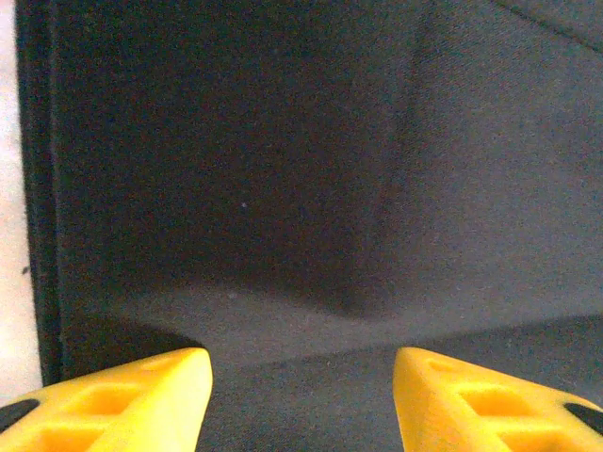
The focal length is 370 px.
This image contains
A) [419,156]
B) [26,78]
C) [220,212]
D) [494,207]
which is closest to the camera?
[26,78]

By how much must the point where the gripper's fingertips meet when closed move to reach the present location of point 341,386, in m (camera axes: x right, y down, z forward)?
(0.015, 0.019, 0.031)

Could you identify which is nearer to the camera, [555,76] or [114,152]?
[114,152]

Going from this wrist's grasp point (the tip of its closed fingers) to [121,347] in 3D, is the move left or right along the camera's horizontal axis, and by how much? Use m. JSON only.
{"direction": "left", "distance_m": 0.040}

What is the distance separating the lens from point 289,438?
12.3cm

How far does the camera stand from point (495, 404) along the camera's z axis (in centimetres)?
7.1

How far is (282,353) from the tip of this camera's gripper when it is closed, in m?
0.015

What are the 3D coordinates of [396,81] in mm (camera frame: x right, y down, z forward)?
(25, -37, 91)

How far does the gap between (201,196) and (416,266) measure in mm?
78

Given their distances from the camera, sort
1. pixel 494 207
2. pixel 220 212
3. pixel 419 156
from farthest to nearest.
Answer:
pixel 494 207, pixel 419 156, pixel 220 212

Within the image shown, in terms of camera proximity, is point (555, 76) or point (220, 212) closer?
point (220, 212)

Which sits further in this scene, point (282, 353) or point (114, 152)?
point (282, 353)

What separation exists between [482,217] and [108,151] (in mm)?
119

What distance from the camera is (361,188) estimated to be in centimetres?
9.9

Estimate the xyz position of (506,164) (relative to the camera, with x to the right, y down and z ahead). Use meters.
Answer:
(0.071, -0.022, 0.124)

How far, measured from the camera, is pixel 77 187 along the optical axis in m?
0.067

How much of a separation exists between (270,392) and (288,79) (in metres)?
0.087

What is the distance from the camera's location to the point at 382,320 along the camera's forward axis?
0.123m

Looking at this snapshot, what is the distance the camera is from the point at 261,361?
0.343 ft

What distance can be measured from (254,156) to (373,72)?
35 mm

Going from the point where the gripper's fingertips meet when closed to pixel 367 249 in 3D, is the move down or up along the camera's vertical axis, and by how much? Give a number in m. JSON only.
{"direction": "up", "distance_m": 0.028}

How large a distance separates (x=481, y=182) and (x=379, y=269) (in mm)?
46

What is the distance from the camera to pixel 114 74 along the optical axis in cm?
6.4

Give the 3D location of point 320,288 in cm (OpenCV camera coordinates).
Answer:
(0.7, 1.7, 10.6)

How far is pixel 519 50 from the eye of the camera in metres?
0.108

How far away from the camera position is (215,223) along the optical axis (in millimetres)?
82

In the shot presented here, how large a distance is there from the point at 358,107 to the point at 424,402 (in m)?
0.066
